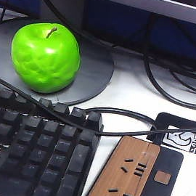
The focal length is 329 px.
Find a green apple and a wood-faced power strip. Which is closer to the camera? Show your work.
Green apple: at (46, 56), depth ≈ 36.2 cm
Wood-faced power strip: at (112, 181), depth ≈ 31.2 cm
Compare the depths: 31.2 < 36.2
Closer: wood-faced power strip
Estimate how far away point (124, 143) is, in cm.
35.0
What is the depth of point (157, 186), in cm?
31.2
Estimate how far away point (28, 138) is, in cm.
32.5
